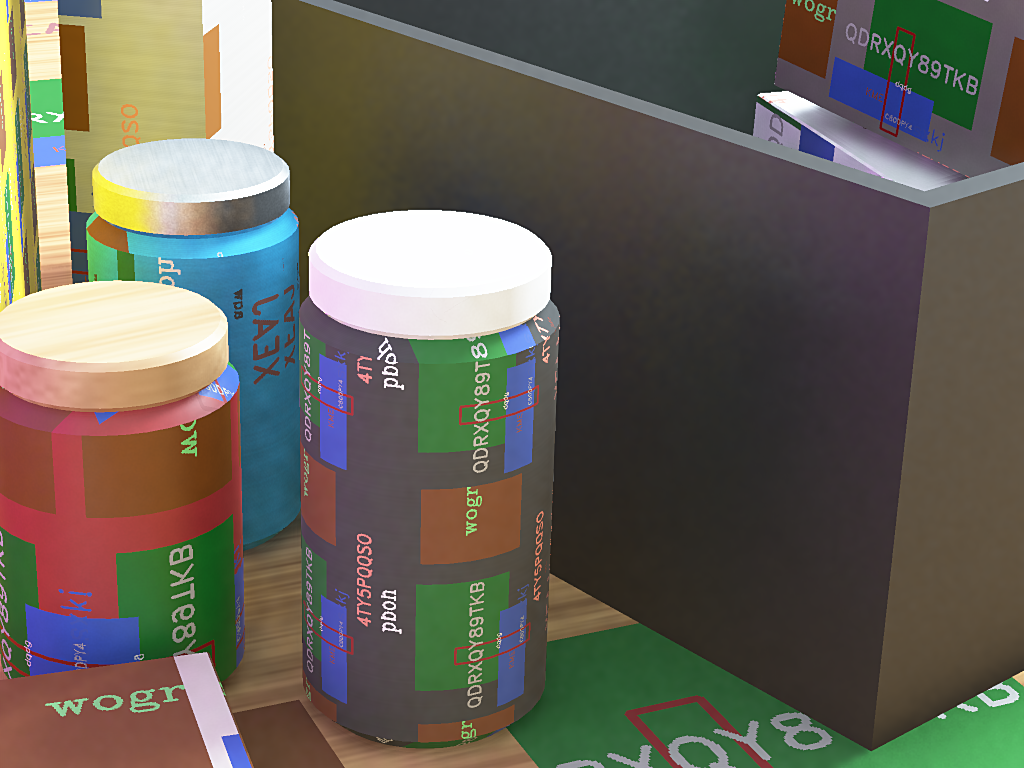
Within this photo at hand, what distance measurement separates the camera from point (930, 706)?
0.670 metres

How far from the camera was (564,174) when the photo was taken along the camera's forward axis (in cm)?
69.7

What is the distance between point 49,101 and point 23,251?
0.432 metres

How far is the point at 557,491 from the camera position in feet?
2.424

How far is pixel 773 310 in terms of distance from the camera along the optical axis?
64.2 cm

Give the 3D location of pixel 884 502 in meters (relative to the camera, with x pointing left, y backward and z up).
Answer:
(-0.106, -0.627, -0.034)

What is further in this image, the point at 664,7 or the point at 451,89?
the point at 664,7

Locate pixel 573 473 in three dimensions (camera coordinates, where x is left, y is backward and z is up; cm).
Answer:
(-2.0, -73.0, -3.0)

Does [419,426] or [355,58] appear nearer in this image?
[419,426]

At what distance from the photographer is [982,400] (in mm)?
636

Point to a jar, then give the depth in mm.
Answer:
(426,475), 609 mm

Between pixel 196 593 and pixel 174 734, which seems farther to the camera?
pixel 196 593

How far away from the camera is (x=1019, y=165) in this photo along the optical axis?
0.626 m

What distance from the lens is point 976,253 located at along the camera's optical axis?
0.610 metres

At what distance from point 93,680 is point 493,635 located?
0.115 m

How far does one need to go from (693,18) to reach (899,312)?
35.3cm

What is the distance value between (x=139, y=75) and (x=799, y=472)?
1.085 feet

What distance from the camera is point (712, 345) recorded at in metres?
0.665
